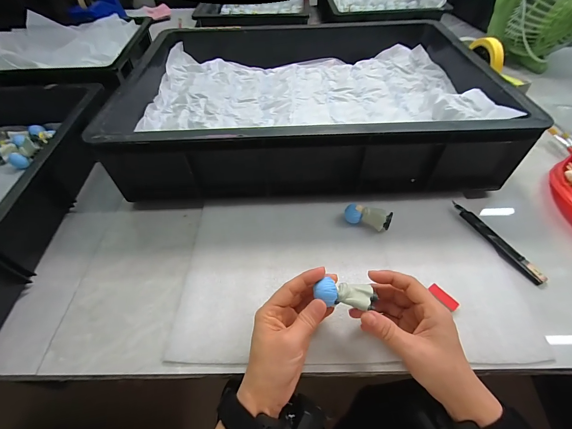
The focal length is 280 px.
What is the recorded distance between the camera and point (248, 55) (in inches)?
24.85

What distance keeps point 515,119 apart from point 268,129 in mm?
316

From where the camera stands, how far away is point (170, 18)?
3.157 feet

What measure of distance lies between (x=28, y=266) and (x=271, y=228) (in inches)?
12.33

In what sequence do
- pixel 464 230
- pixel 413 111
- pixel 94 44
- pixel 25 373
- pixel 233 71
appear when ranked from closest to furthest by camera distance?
pixel 25 373
pixel 464 230
pixel 413 111
pixel 233 71
pixel 94 44

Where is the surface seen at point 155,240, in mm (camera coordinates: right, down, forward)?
(-187, 37, 403)

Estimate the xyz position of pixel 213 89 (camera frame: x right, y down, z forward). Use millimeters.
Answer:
(-141, -243, 543)

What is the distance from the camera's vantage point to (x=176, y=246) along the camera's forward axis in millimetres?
393

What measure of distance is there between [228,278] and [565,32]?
2.810ft

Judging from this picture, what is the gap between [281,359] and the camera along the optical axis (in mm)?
245

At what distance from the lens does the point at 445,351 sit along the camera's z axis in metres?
0.245

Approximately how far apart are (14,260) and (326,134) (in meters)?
0.403

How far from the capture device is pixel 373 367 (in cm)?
29.5

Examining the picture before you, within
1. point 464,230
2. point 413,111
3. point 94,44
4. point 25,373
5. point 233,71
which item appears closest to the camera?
point 25,373

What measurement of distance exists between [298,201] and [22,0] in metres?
0.882

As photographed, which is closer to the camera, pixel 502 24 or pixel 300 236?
pixel 300 236

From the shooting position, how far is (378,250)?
37.9 cm

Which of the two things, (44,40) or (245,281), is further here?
(44,40)

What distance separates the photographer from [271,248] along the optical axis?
385 mm

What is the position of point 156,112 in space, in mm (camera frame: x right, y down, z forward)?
(-227, -180, 492)

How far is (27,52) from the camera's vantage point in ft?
2.460

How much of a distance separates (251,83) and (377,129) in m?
0.327
